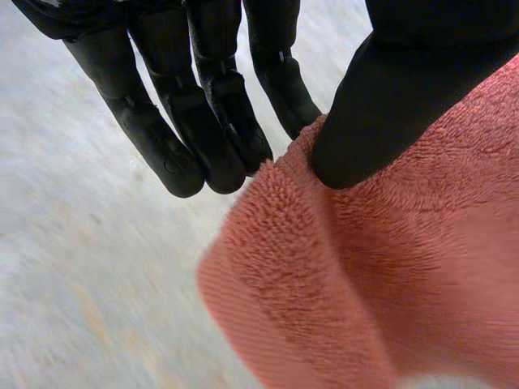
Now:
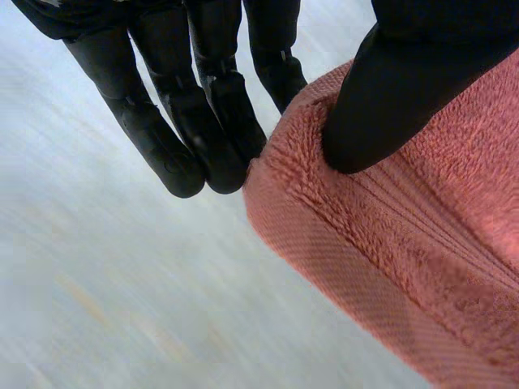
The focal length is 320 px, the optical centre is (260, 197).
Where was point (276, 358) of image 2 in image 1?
out of view
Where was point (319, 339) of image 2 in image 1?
out of view
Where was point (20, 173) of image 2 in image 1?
[66, 178]
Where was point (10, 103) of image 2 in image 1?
[76, 112]
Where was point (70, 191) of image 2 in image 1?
[107, 203]
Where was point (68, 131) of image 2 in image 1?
[120, 145]
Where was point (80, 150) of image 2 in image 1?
[127, 164]
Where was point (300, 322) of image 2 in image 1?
out of view
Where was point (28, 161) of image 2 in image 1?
[76, 168]
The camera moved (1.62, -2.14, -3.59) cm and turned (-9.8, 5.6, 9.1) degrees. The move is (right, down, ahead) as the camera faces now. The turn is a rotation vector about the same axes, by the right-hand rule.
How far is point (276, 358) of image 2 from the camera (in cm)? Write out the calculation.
Match in image 1: out of view, so can't triangulate
Estimated depth ≈ 47.9 cm
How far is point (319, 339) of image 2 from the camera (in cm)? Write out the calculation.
Match in image 1: out of view, so can't triangulate
Estimated depth ≈ 49.3 cm
